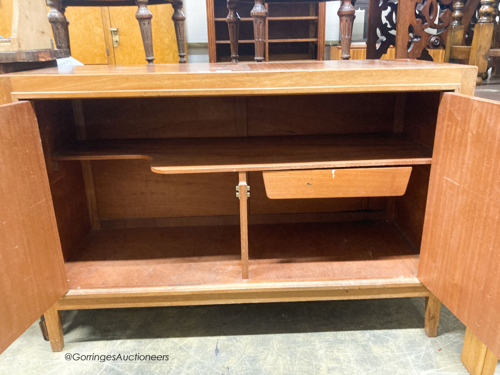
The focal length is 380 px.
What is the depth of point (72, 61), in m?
1.838
